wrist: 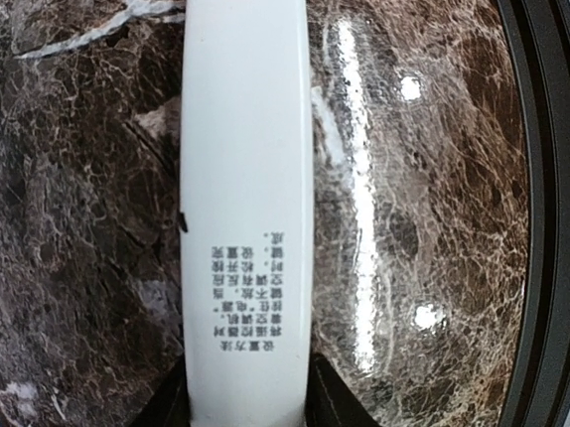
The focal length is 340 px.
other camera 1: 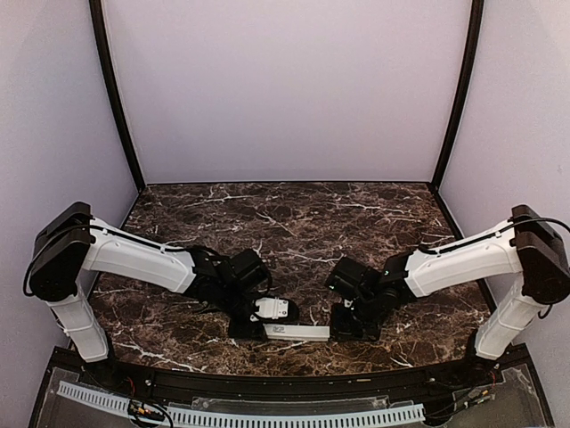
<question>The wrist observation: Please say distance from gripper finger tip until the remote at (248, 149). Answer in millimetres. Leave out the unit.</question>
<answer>66</answer>
